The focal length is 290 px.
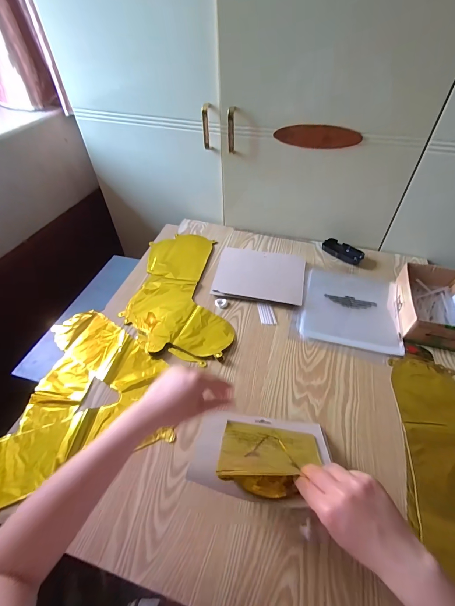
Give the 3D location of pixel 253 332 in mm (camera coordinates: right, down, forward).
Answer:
(57, 65, 635)

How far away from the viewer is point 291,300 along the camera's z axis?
690 mm

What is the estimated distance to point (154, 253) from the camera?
0.829 metres

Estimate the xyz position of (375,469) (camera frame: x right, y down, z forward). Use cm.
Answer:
(23.1, 26.0, 44.8)

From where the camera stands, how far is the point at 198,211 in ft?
3.697

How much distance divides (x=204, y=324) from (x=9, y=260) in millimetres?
731

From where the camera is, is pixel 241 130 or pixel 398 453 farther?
pixel 241 130

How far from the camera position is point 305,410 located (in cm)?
51.5

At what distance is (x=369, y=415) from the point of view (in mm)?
508

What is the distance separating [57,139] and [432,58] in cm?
109.2

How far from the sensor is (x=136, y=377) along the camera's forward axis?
563 millimetres

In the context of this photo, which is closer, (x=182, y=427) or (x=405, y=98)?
(x=182, y=427)

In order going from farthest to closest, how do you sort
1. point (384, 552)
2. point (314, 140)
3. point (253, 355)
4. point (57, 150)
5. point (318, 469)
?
point (57, 150) > point (314, 140) > point (253, 355) > point (318, 469) > point (384, 552)

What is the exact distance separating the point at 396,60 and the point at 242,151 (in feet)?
1.185

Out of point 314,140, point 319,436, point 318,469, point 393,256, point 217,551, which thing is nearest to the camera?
point 318,469

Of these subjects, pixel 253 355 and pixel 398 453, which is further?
pixel 253 355

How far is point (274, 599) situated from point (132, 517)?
21.3 centimetres

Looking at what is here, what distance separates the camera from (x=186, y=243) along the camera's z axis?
33.49 inches

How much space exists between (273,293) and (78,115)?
79.8 centimetres

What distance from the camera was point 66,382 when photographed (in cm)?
56.8

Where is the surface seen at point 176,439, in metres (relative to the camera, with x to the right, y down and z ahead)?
(-0.085, 0.231, 0.484)

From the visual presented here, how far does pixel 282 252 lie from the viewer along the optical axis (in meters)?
0.831

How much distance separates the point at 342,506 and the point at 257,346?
1.138 feet
